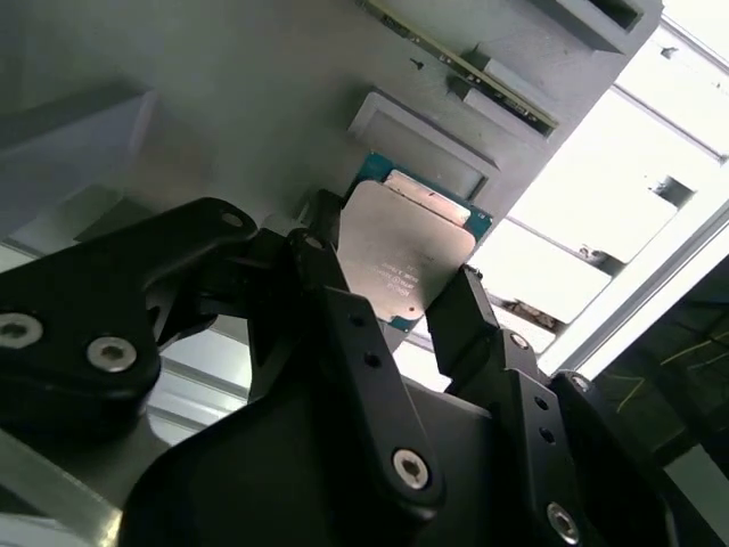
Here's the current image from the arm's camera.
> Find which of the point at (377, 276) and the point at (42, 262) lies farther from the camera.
point at (377, 276)
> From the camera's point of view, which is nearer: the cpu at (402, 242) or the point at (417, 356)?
cpu at (402, 242)
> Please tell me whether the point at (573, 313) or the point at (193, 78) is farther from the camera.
point at (573, 313)
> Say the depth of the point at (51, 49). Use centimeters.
15.9
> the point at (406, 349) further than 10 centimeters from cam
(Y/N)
Y
